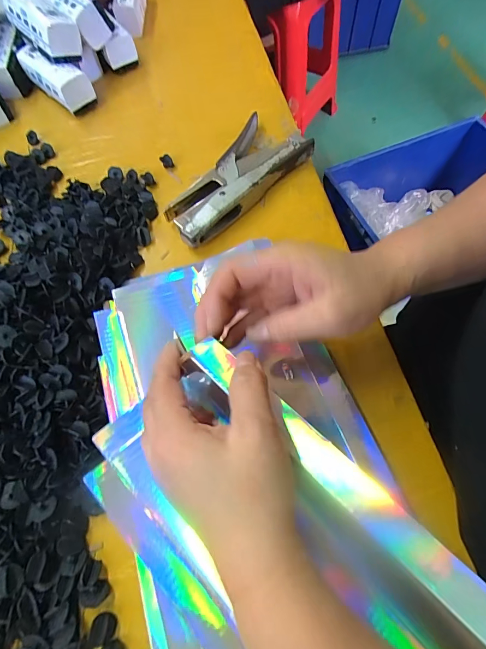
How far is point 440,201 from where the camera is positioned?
1.206 metres

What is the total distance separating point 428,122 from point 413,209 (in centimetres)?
96.4

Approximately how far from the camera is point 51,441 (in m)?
0.271

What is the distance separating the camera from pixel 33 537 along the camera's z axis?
24.8 cm

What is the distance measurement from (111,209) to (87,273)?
80 millimetres

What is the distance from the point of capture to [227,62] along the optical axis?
19.29 inches

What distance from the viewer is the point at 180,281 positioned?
13.09 inches

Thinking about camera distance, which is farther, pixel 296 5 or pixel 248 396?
pixel 296 5

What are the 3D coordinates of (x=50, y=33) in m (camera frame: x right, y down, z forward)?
(-0.220, -0.331, 0.411)

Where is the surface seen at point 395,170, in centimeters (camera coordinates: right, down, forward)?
(46.6, -46.8, 107.3)

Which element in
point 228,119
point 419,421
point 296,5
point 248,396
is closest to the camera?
point 248,396

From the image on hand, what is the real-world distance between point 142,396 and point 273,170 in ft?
0.862

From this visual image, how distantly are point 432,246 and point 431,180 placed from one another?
1.116 m

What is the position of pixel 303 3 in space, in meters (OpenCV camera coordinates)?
(0.171, -0.905, 1.004)

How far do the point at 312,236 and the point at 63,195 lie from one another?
0.279 meters

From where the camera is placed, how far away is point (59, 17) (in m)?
0.417

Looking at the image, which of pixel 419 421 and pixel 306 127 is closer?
pixel 419 421

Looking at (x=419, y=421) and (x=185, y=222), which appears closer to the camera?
(x=419, y=421)

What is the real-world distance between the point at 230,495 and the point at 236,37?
603mm

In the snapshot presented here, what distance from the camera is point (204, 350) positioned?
0.233 m

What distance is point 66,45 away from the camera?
0.429 metres

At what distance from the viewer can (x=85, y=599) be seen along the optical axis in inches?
9.21

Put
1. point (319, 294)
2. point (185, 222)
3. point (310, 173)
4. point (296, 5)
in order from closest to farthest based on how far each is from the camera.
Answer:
point (319, 294)
point (185, 222)
point (310, 173)
point (296, 5)
